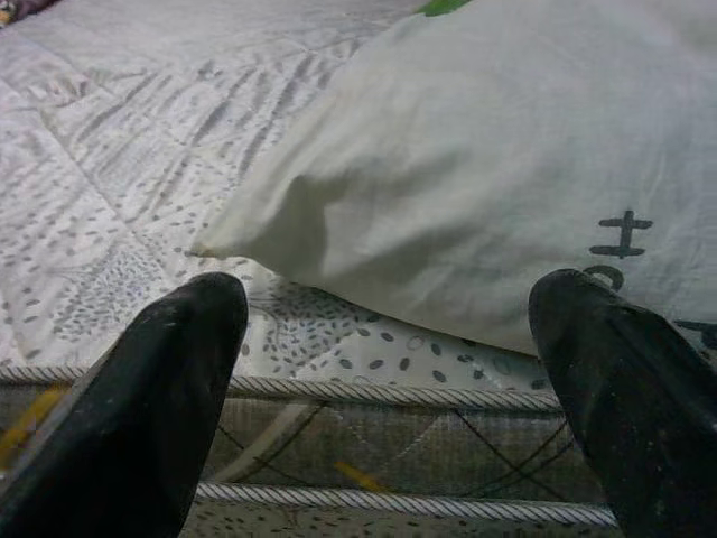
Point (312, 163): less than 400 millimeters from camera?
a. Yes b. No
a
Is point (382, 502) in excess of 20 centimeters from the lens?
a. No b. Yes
b
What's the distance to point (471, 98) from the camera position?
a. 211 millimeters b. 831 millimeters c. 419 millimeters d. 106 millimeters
a
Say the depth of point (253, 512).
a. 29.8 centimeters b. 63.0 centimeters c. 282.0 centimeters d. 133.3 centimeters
a
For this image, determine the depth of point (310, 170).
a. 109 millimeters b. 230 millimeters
b
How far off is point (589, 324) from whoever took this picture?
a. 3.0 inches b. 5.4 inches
a
